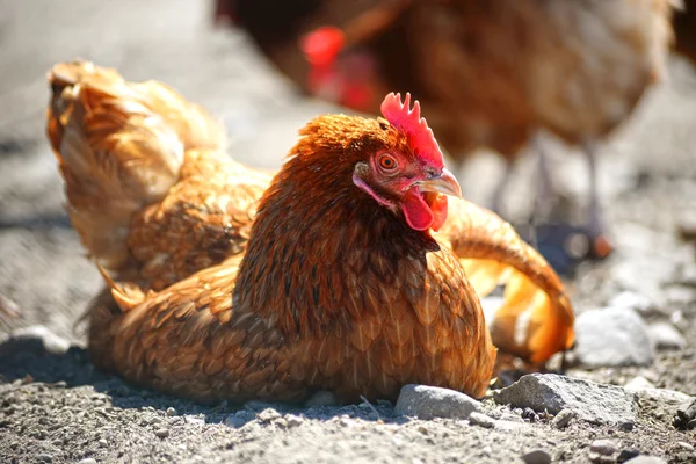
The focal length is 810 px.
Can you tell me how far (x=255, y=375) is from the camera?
9.04 feet

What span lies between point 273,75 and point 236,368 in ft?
23.2

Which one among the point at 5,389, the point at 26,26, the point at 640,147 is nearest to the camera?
the point at 5,389

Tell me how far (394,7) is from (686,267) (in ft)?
9.45

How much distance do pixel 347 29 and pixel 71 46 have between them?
4.62 metres

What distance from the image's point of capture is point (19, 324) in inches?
163

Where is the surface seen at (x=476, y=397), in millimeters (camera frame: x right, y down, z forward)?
(457, 589, 2902)

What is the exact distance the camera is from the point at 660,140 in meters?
7.71

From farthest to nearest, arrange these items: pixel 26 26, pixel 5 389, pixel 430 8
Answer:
pixel 26 26 > pixel 430 8 > pixel 5 389

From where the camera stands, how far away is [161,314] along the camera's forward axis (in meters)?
3.03

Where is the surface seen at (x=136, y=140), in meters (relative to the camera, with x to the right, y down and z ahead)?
(-0.95, -0.41, 3.66)

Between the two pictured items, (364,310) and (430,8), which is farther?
(430,8)

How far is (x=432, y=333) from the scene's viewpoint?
2.68 m

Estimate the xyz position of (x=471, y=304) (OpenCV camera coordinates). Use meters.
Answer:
(0.43, 0.25, 2.81)

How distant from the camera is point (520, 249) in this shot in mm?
3273

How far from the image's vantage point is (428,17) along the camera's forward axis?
5.95 m

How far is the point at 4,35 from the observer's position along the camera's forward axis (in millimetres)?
10867

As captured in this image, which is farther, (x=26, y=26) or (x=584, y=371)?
(x=26, y=26)

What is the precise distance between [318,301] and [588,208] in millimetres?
3447

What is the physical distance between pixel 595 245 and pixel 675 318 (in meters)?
1.26

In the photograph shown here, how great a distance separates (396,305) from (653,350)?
1.74 meters

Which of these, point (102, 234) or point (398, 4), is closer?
point (102, 234)

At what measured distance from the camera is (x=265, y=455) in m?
2.33
